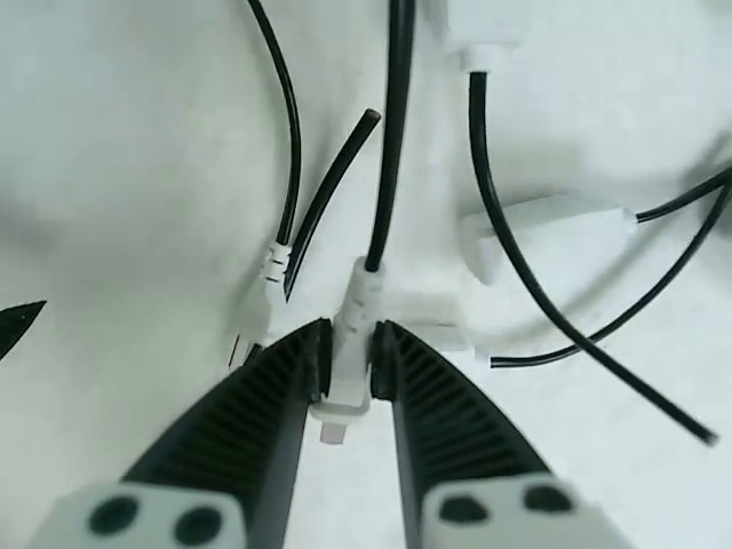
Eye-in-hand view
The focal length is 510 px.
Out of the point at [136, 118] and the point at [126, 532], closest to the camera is the point at [126, 532].
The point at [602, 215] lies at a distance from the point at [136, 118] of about 15.3 cm.
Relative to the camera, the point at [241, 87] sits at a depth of 17.0 cm.
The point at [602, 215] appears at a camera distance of 15.8 cm.
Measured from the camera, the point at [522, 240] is 15.7 cm away.
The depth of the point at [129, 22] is 16.2 cm.
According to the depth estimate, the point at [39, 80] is 16.8 cm from the camera.
